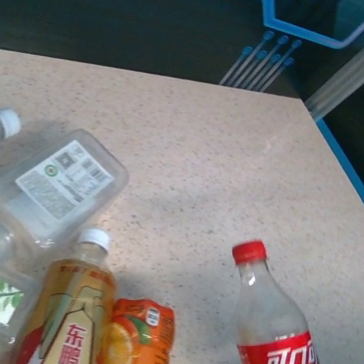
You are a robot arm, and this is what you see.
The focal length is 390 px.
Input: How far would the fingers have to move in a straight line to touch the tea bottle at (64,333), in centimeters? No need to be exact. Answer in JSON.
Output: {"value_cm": 23}
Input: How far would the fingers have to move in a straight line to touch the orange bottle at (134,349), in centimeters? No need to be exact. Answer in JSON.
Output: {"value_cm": 25}
